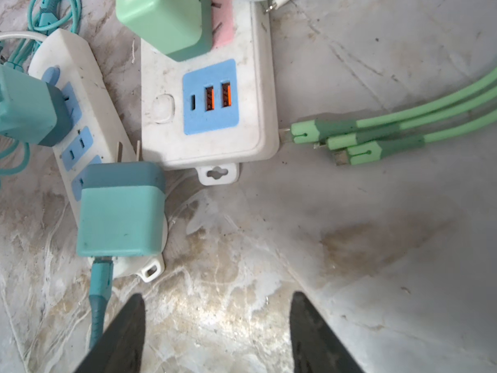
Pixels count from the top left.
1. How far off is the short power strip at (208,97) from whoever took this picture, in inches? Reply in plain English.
Roughly 5.9 in.
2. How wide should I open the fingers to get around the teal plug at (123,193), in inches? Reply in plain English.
About 1.7 in, judging by the image.
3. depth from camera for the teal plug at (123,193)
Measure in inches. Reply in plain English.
Somewhere near 5.7 in.
